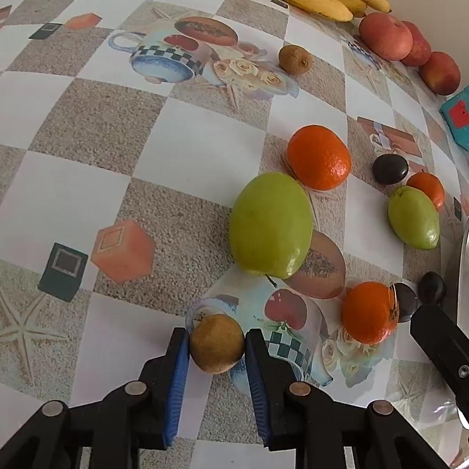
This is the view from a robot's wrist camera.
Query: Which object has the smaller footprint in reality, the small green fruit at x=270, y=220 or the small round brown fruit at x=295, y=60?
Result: The small round brown fruit.
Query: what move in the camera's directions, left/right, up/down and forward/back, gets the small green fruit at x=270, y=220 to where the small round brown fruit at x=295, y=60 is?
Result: Right: 3.8 cm, up: 13.6 cm, forward: 4.9 cm.
